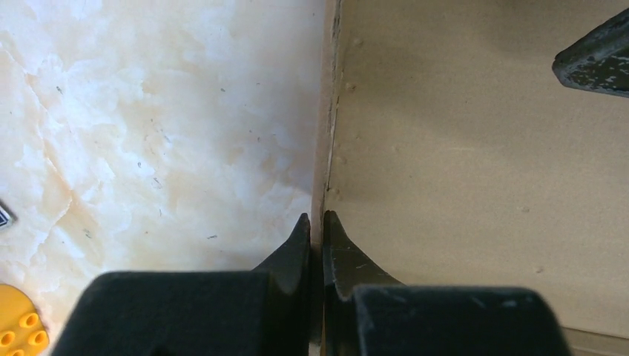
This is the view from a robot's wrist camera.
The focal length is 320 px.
* **camera-to-yellow block at (22, 333) distance:** 22.0 centimeters
* **the yellow block at (22, 333) left/right from fingers:** Left 20.6 centimeters
